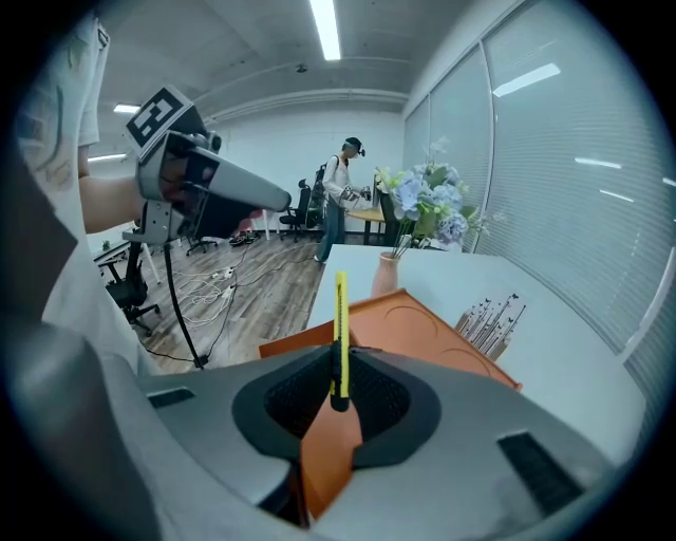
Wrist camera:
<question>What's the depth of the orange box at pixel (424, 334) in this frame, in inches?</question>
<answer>Around 8.2 inches.</answer>
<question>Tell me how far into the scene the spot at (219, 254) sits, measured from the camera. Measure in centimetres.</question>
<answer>283.6 centimetres.</answer>
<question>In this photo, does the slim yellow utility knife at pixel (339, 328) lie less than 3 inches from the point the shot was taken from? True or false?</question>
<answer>False.</answer>
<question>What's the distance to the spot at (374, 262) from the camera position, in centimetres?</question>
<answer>Roughly 59.2 centimetres.</answer>
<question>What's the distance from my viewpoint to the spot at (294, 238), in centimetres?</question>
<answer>Roughly 360.1 centimetres from the viewpoint.</answer>
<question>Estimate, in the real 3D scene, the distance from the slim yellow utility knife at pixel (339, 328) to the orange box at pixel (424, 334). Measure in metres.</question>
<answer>Somewhere around 0.162 metres.</answer>
